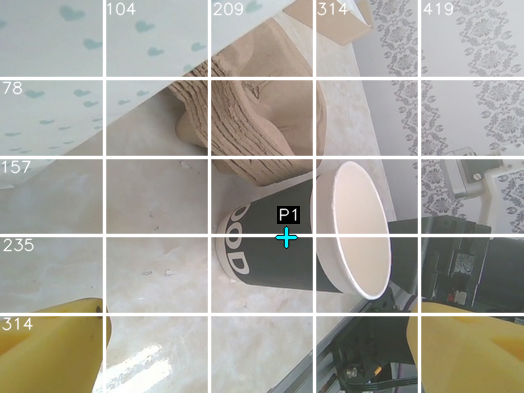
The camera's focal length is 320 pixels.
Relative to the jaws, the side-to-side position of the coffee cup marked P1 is 1.7 cm right.
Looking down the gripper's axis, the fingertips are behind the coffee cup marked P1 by 9.9 cm.
